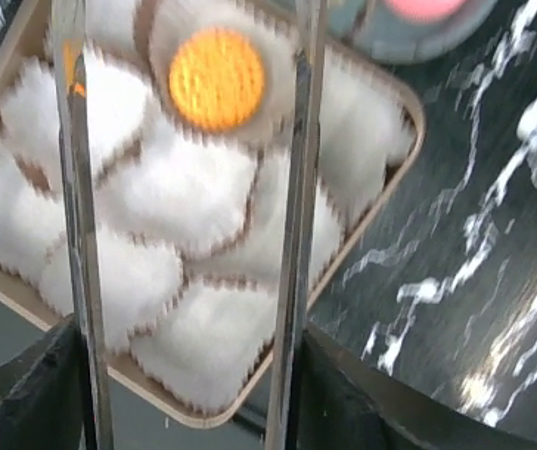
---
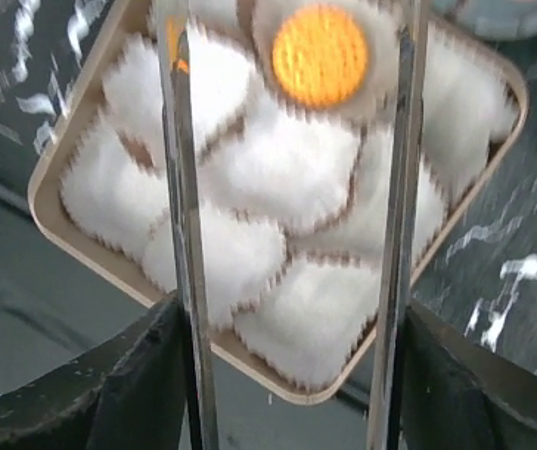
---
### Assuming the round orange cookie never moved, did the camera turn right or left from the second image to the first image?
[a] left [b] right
[b] right

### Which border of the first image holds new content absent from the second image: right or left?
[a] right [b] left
[a] right

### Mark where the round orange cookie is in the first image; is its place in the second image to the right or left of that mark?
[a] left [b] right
[b] right

